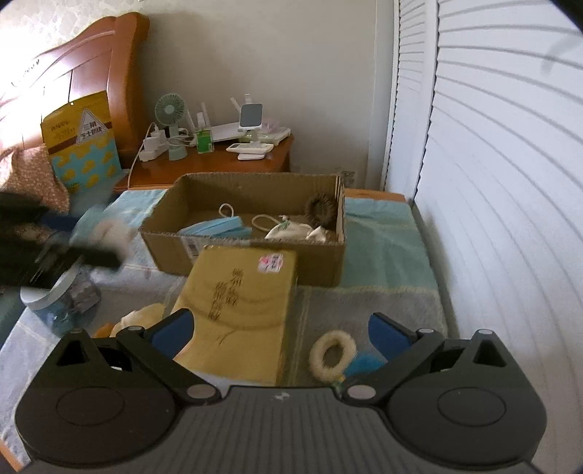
Operator: Find the distance between the box at (175, 204) and the camera.
a: 35 cm
b: 75 cm
Robot: a: 35 cm
Operator: What distance is the white pouch at (292, 230) from the camera at?
a: 31 cm
b: 61 cm
Robot: a: 31 cm
Operator: How far away does the blue face mask at (219, 226) sit from the point where this was shot?
a: 66 cm
b: 15 cm
c: 31 cm
d: 7 cm
Robot: c: 31 cm
